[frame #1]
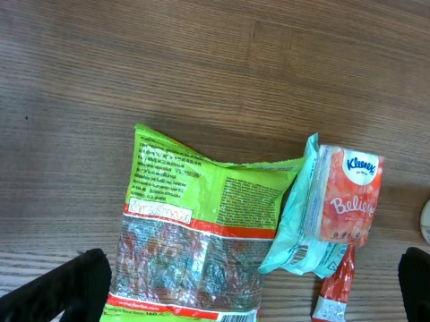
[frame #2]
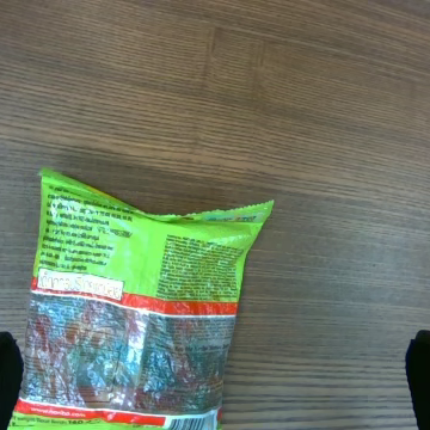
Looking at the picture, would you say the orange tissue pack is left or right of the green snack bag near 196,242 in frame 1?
right
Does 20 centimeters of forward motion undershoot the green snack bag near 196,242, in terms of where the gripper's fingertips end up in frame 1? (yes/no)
no
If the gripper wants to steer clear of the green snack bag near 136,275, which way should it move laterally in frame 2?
right
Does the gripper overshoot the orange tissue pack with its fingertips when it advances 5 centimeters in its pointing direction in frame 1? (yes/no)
no
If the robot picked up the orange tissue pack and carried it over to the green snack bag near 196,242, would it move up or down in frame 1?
down
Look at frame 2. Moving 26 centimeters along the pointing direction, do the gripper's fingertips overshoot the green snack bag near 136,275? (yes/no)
yes
